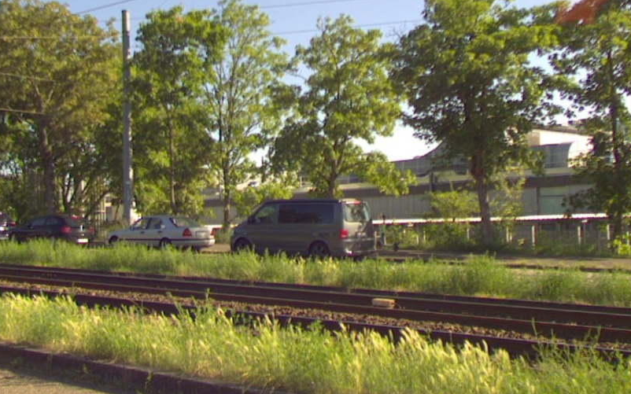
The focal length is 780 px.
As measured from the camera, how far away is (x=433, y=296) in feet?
43.3

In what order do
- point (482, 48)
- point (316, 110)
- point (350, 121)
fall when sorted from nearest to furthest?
point (482, 48) → point (350, 121) → point (316, 110)

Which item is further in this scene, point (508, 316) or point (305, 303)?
point (305, 303)

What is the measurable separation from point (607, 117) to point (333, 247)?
39.1 ft

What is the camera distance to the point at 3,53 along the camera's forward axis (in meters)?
37.0

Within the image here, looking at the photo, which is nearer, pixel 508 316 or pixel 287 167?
pixel 508 316

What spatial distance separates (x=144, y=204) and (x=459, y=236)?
24.9 m

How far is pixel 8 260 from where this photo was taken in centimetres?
2047

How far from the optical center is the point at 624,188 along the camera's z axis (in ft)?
87.4

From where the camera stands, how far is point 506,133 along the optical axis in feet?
85.8

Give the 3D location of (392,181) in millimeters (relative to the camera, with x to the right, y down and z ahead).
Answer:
(3350, -669, 36004)

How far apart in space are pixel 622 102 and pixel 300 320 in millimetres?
20299

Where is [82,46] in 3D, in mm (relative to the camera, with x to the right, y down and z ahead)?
(-11497, -7277, 37644)

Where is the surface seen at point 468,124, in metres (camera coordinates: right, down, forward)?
(4.90, -2.29, 26.49)

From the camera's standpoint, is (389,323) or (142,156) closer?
(389,323)

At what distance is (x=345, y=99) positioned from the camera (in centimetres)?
3459

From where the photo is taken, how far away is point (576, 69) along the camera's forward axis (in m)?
27.4

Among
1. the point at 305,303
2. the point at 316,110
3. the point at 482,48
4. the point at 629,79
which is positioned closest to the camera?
the point at 305,303

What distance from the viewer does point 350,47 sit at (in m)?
34.5

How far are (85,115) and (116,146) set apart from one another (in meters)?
5.34

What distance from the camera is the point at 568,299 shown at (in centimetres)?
1225

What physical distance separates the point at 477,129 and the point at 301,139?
991 cm

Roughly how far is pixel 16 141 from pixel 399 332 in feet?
159
